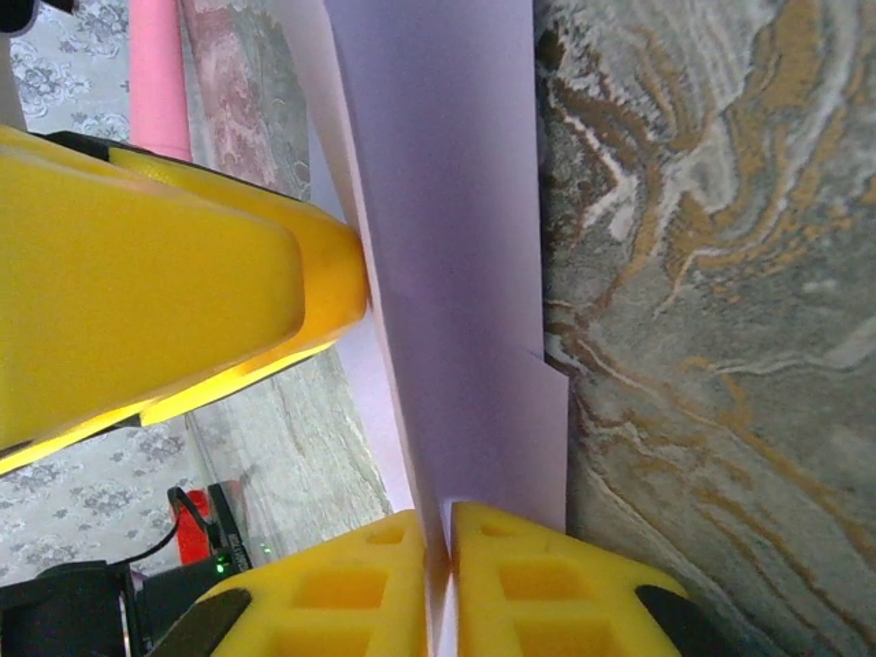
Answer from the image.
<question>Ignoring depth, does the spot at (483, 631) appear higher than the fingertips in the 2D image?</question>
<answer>no</answer>
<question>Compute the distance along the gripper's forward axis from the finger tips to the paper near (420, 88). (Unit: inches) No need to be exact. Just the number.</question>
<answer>1</answer>
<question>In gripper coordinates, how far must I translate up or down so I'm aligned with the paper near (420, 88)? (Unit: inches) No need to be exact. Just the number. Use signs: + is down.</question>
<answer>-3</answer>
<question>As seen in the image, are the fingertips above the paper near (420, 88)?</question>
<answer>no</answer>
